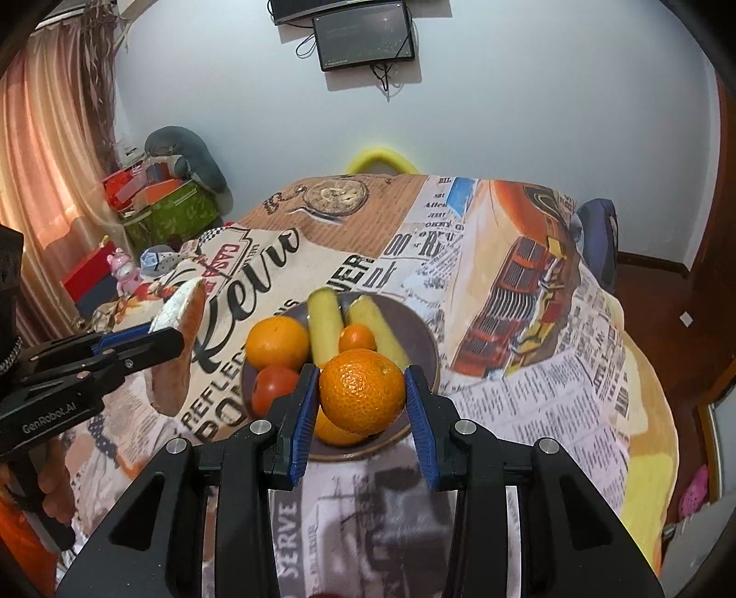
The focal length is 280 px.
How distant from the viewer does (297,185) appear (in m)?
0.567

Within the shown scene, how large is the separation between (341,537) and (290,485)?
14.8 centimetres

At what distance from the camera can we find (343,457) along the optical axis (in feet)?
0.637

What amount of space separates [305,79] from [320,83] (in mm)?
78

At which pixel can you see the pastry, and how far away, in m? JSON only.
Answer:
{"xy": [170, 385], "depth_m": 0.144}

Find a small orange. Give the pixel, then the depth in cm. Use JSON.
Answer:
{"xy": [357, 338], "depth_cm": 22.7}

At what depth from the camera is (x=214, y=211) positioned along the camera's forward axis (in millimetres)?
1465

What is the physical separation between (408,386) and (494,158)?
50.65 inches

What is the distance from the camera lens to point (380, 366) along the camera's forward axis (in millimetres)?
109

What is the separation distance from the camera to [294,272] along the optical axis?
412 millimetres

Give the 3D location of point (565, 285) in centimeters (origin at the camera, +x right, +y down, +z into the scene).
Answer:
(27.3, -2.6, 30.6)

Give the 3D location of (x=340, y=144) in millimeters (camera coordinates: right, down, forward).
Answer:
(-88, -738, 1162)

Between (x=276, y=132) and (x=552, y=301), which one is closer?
(x=552, y=301)

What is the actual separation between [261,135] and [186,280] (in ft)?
3.731

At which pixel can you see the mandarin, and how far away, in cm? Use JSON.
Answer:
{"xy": [362, 391], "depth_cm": 10.2}

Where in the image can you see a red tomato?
[275,389]

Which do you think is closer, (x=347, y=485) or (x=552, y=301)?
(x=347, y=485)

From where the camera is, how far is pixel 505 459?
0.065 m

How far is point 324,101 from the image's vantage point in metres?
1.031

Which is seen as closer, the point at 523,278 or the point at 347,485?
the point at 347,485

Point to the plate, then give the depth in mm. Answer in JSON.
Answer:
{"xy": [423, 336], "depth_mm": 270}

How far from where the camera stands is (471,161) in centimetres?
107.9
